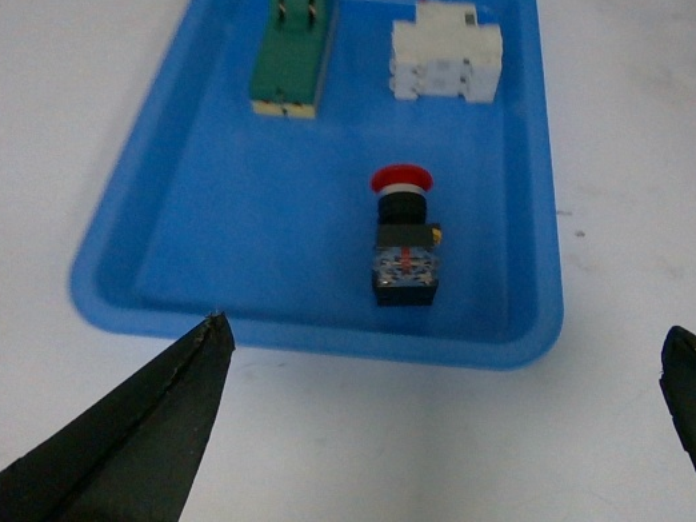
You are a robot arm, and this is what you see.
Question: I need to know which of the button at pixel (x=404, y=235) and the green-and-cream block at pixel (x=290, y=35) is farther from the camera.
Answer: The green-and-cream block

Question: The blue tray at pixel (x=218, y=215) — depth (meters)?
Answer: 0.341 m

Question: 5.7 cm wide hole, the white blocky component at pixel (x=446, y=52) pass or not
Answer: No

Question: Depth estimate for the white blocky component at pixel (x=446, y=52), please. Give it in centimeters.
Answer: 37.5 cm

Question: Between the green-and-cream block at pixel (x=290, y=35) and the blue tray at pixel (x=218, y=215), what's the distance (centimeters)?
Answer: 14.4 cm

